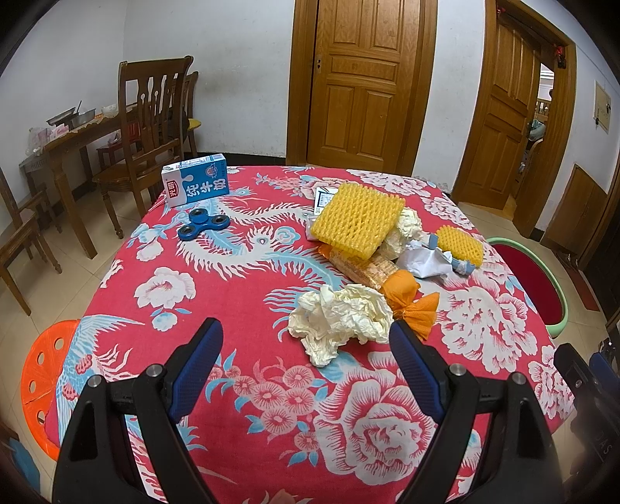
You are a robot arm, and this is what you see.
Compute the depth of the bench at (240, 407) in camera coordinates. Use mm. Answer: 142 mm.
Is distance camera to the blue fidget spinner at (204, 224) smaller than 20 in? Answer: Yes.
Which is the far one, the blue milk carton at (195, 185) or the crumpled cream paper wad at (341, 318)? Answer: The blue milk carton.
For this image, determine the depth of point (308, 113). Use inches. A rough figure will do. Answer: 68 in.
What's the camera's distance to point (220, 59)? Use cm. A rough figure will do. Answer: 133 cm.
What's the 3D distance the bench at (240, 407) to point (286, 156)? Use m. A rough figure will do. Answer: 1.89 m.
